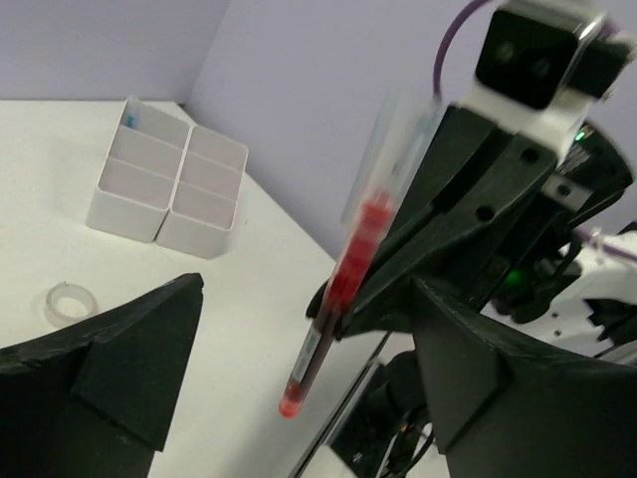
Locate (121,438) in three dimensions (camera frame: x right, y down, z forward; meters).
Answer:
(-0.047, 0.047, 0.092)

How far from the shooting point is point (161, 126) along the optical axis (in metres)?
0.601

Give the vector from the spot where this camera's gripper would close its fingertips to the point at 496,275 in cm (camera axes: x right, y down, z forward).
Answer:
(9.0, -0.1, 3.4)

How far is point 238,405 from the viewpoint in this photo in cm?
48.1

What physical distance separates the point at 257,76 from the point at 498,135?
0.749 metres

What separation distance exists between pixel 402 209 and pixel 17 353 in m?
0.132

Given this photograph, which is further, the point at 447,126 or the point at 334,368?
the point at 334,368

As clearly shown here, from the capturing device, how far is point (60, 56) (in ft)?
2.067

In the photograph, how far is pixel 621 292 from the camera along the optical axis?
0.375m

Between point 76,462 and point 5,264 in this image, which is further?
point 5,264

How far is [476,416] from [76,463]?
0.084m

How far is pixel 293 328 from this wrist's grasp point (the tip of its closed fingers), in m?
0.488

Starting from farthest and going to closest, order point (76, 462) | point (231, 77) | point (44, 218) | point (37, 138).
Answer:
point (231, 77) → point (37, 138) → point (44, 218) → point (76, 462)

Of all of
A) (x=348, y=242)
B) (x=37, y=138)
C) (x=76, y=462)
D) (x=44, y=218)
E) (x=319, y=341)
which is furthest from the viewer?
(x=37, y=138)

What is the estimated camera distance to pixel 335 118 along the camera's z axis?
77.2cm

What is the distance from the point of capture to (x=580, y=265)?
320 millimetres

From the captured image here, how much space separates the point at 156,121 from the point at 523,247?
1.859 feet

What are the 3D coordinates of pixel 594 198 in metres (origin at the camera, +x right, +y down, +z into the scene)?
(0.169, -0.027, 0.237)

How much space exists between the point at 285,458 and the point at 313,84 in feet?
2.139

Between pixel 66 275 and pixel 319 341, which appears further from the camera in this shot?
pixel 66 275

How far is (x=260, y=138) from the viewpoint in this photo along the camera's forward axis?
871mm

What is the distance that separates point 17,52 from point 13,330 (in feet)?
1.432

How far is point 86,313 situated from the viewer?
1.483 feet

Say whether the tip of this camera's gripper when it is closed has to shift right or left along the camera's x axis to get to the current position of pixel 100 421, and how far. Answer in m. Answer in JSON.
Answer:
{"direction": "left", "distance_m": 0.041}

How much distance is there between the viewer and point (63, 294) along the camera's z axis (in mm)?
453

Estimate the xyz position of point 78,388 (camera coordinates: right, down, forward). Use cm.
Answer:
(-4.7, 2.8, 7.5)

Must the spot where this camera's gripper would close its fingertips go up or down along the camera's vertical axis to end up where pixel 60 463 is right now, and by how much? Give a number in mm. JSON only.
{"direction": "down", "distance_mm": 25}
